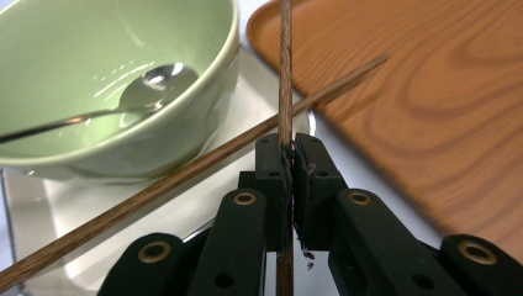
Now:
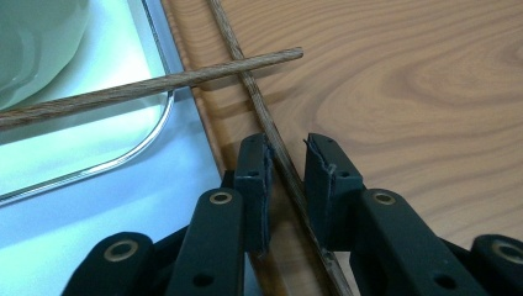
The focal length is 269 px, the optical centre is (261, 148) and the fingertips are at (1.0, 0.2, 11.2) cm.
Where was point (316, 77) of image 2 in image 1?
[395, 74]
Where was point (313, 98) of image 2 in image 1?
[400, 89]
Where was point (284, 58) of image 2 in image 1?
[376, 64]
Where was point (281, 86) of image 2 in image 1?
[371, 89]
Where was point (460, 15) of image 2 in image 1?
out of view
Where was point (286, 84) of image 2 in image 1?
[374, 87]
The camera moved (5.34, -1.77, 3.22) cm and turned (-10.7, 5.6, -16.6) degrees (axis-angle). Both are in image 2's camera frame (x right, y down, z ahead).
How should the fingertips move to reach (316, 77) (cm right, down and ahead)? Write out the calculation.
Same point in image 1: (395, 74)
Lens distortion: small
With the camera's turn undone = (395, 74) rotated by (10.7, -5.6, 16.6) degrees = (393, 62)
Disparity in x = 393 - 316 = 77 px
Pixels from centre = 393 - 261 = 132 px
Depth = (focal length × move right - pixels from centre × move ahead) / disparity = (269 × 5.34 - 132 × 3.22) / 77 = (1436.46 - 425.04) / 77 = 1011.42 / 77 = 13.1 cm
Right of the camera = (x - centre x) × depth / focal length = (316 - 261) × 13.1 / 269 = 2.7 cm
Down from the camera = (y - centre y) × depth / focal length = (77 - 148) × 13.1 / 269 = -3.5 cm
Offset = (right, down, depth) - fingertips = (2.7, -3.5, 13.1) - (1.0, 0.2, 11.2) = (1.7, -3.7, 1.9) cm
If I closed now, would that point be between the fingertips? no
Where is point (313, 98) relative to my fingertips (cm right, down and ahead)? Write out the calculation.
Same point in image 1: (400, 89)
Lens distortion: small
With the camera's turn undone = (400, 89) rotated by (10.7, -5.6, 16.6) degrees = (392, 78)
Disparity in x = 392 - 313 = 79 px
Pixels from centre = 392 - 261 = 131 px
Depth = (focal length × move right - pixels from centre × move ahead) / disparity = (269 × 5.34 - 131 × 3.22) / 79 = (1436.46 - 421.82) / 79 = 1014.64 / 79 = 12.8 cm
Right of the camera = (x - centre x) × depth / focal length = (313 - 261) × 12.8 / 269 = 2.5 cm
Down from the camera = (y - centre y) × depth / focal length = (98 - 148) × 12.8 / 269 = -2.4 cm
Offset = (right, down, depth) - fingertips = (2.5, -2.4, 12.8) - (1.0, 0.2, 11.2) = (1.5, -2.6, 1.6) cm
If I closed now, would that point be between the fingertips? no
